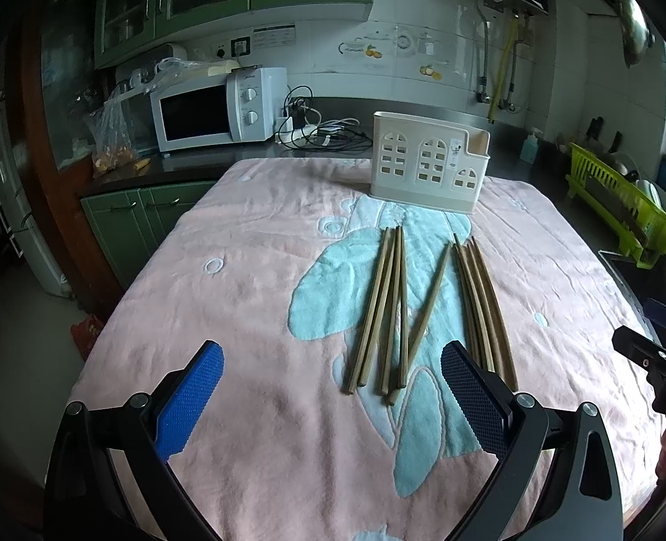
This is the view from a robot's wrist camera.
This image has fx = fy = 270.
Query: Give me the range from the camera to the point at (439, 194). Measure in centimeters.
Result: 40.8 centimeters or so.
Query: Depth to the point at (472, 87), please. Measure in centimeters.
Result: Looks like 83.8 centimeters.
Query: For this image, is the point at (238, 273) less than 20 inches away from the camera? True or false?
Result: true
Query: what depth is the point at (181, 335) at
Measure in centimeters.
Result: Its depth is about 23.1 centimeters.
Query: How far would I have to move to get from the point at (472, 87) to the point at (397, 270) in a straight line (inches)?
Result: 42.6 inches or so.
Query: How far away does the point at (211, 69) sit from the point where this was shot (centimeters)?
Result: Close to 62.8 centimeters.
